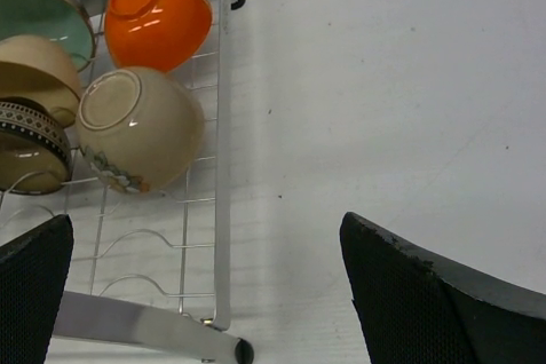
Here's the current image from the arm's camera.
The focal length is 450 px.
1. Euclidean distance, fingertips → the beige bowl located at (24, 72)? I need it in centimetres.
Approx. 31.4 cm
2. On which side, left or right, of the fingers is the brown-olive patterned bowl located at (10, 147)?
Left
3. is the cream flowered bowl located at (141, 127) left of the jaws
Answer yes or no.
Yes
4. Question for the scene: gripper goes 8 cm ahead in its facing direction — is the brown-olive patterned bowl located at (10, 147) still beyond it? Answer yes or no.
Yes
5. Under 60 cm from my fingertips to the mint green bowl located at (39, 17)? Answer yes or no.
Yes
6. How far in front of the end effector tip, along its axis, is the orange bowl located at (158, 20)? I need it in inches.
Approx. 11.3 in
